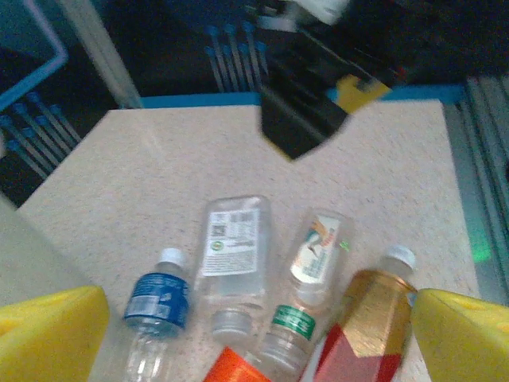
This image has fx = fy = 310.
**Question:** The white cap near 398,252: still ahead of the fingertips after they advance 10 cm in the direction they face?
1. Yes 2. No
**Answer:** 1.

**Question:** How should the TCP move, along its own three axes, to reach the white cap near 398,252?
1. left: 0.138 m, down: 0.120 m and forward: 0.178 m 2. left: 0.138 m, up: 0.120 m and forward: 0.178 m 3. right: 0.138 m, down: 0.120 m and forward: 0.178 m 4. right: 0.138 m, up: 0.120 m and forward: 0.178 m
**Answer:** 3.

